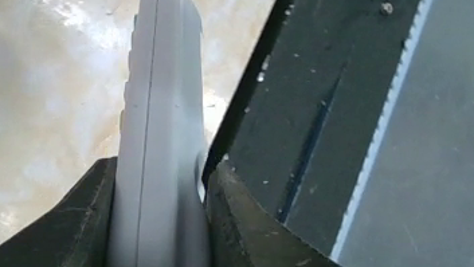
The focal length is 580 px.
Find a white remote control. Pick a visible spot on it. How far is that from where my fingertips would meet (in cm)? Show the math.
Where the fingertips would meet: pixel (159, 179), depth ≈ 14.9 cm
White remote control: pixel (160, 230), depth ≈ 11.2 cm
Forward = object depth - fingertip depth = 11.2 - 14.9 = -3.7 cm
Right of the fingertips ≈ 0.0 cm
Down from the fingertips ≈ 0.5 cm
Distance = √(forward² + right² + down²) = √((-3.7)² + 0.0² + 0.5²) = 3.7 cm
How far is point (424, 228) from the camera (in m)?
0.454
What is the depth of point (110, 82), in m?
0.293
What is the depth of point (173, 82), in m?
0.145
